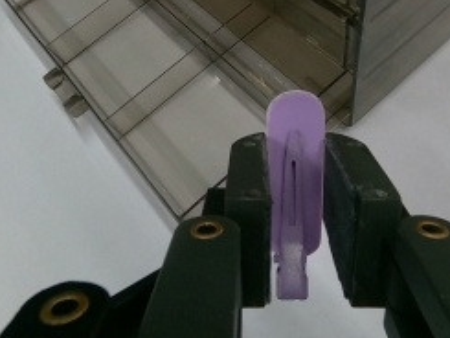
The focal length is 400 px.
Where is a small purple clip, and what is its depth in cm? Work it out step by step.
Position in the image: (294, 179)
Edge pixels: (294, 90), (294, 298)
Apparent span = 298 − 90 = 208 px
Actual span ≈ 4.7 cm
Depth = focal length × actual span ÷ apparent span = 400 × 4.7 ÷ 208 = 9.0 cm
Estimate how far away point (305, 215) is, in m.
0.10
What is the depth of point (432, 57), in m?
0.21
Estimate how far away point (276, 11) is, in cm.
22.7
